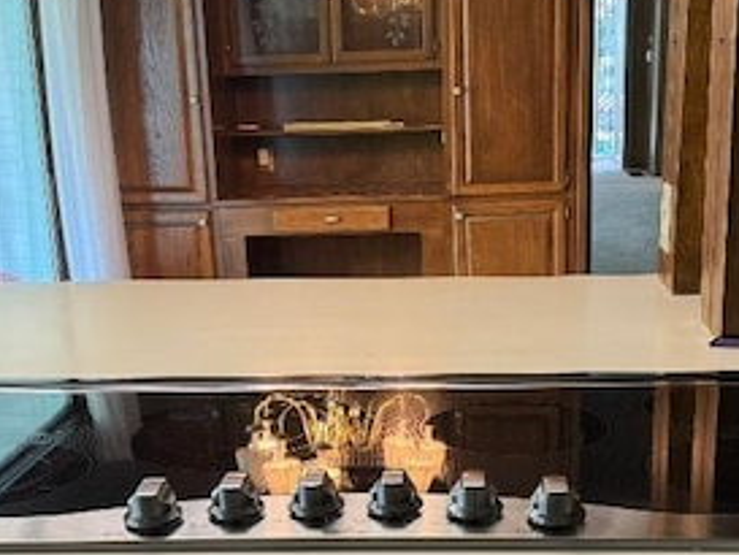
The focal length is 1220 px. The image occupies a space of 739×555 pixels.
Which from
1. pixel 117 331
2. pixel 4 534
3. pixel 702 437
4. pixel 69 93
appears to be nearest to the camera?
pixel 4 534

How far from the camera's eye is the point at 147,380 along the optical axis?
4.98ft

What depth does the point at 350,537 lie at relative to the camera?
1008mm

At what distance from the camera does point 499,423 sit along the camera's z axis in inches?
51.1

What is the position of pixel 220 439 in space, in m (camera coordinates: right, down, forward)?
(-0.16, 0.17, 1.29)

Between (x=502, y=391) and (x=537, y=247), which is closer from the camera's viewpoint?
(x=502, y=391)

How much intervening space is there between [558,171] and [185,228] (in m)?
1.53

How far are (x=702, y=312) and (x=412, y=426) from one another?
0.62 meters

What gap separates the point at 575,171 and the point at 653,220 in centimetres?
401

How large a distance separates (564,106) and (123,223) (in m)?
1.81

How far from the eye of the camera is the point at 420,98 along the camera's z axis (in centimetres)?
524

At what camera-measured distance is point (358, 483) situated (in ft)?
3.70

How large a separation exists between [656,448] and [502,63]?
372cm

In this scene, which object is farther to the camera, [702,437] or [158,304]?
[158,304]

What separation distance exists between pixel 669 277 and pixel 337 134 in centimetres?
335

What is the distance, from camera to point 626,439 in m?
1.25

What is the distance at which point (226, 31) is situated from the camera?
5104 millimetres

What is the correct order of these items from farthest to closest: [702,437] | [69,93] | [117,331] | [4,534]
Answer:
1. [69,93]
2. [117,331]
3. [702,437]
4. [4,534]

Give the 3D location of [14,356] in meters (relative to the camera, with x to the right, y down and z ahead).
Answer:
(-0.49, 0.11, 1.68)

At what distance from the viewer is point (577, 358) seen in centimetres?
156

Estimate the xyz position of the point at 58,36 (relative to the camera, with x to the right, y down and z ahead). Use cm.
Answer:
(-116, -89, 467)

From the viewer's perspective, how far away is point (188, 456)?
1.24 meters

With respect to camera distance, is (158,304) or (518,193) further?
(518,193)
